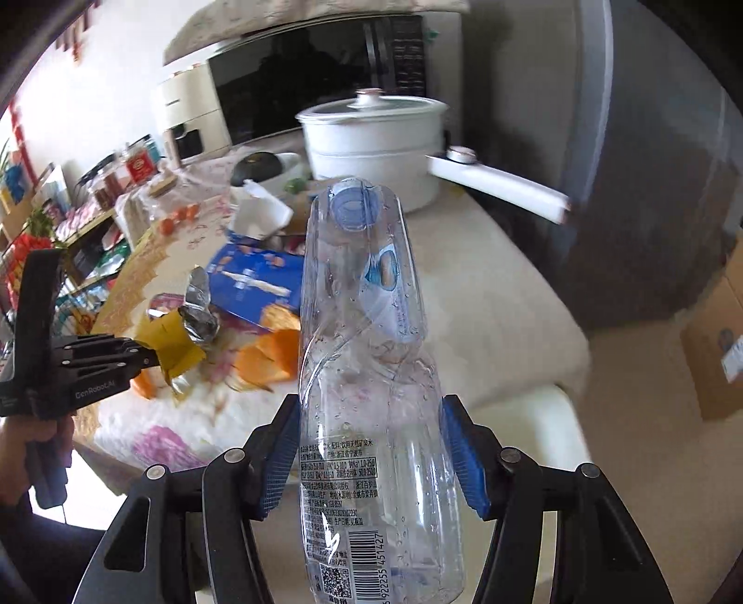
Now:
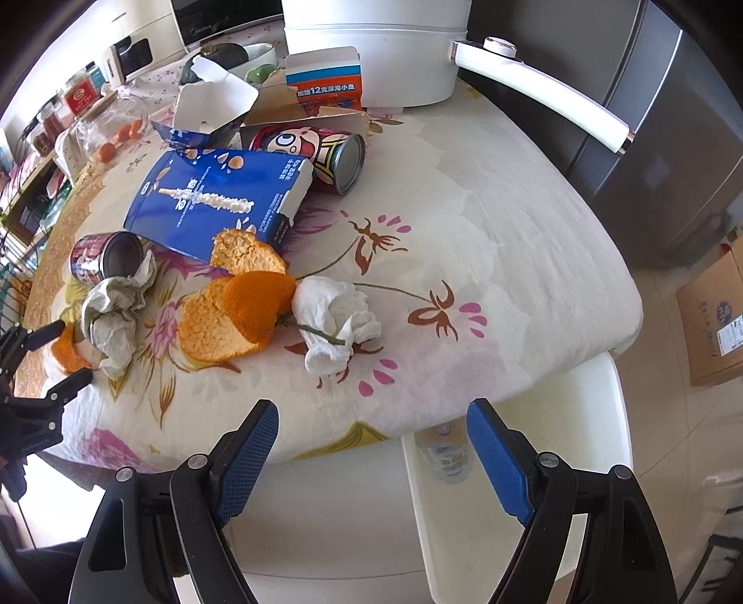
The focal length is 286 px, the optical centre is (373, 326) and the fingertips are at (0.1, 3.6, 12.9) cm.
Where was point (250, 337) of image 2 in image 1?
[284, 367]
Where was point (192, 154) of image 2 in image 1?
[245, 249]
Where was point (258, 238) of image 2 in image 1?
[291, 312]
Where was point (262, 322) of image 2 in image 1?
[292, 358]
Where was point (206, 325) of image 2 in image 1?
[254, 363]
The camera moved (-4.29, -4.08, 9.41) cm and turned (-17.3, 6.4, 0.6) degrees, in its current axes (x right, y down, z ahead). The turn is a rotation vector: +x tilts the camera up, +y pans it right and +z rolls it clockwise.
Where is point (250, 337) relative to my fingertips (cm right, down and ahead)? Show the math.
Match in image 1: (284, 367)
Lens distortion: small
Corrected for the turn = (284, 367) rotated by (17.3, -6.4, -0.6) degrees = (247, 281)
Disparity in y = 281 - 337 = -56 px
Pixels from centre = 281 - 326 = -45 px
Depth = (focal length * move down - pixels from centre * move ahead) / disparity = (286 * (-4.08) - (-45) * 9.41) / (-56) = (-1166.88 - (-423.45)) / (-56) = -743.43 / (-56) = 13.3 cm
Right of the camera ≈ -6.1 cm
Down from the camera ≈ 0.5 cm
Offset = (right, down, depth) - fingertips = (-6.1, 0.5, 13.3) - (0.1, 3.6, 12.9) = (-6.2, -3.1, 0.4) cm
Would the fingertips close on that exact spot? no
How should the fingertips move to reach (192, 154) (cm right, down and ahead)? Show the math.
Match in image 1: (245, 249)
Lens distortion: too large to triangulate
Depth by eye ≈ 17.7 cm
Right of the camera ≈ -15.7 cm
Down from the camera ≈ -15.0 cm
Offset = (right, down, depth) - fingertips = (-15.7, -15.0, 17.7) - (0.1, 3.6, 12.9) = (-15.8, -18.6, 4.8) cm
Would the fingertips close on that exact spot? no
